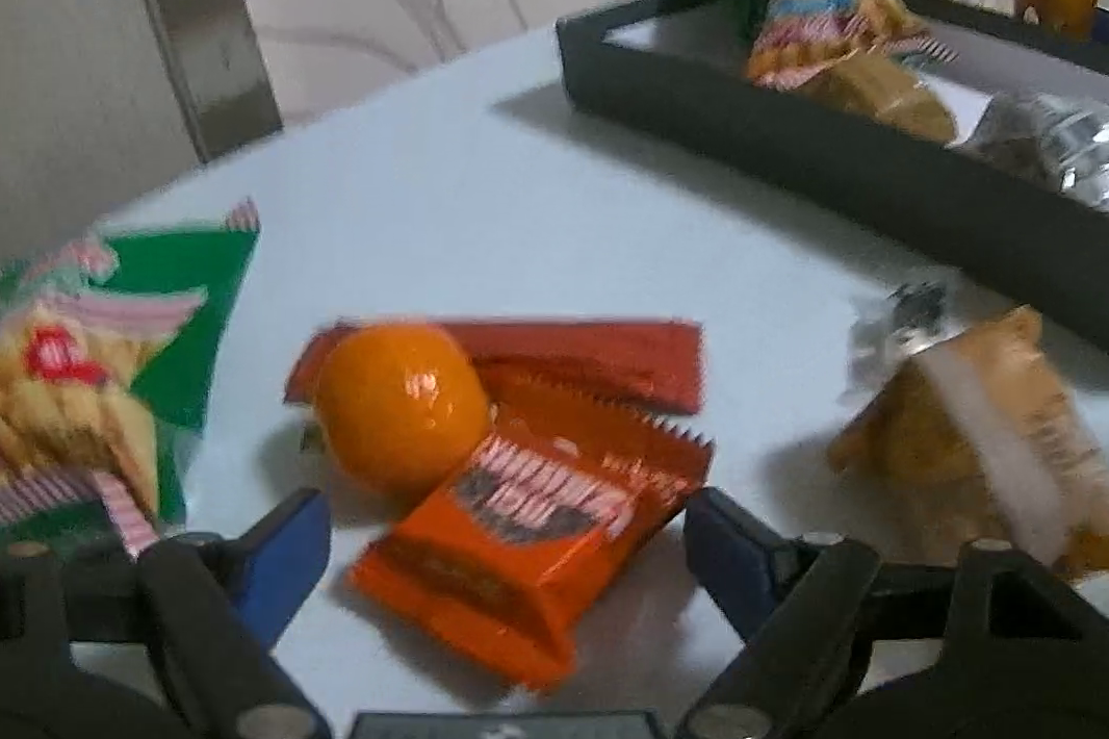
Tell me how far into the scene the orange snack packet near <536, 524> sits, measured from the camera. Use centimetres. No need to be exact.
Answer: 15 centimeters
At what distance from the camera does the green snack bag near <68, 393> appear? Use centimetres. No need to be exact.
Answer: 15 centimeters
How wide is the orange fruit near <403, 411>, for grasping purposes? Use centimetres. No need to be exact.
Answer: 4 centimeters
How long would a straight line from the tan packet near <1004, 451> to the green snack bag near <68, 393> be? Use centimetres. No need to be exact.
Answer: 19 centimeters
What's the 3D distance the red bar near <598, 352> to the orange fruit near <403, 411>? Use centimetres. No need to be exact.
Answer: 6 centimeters
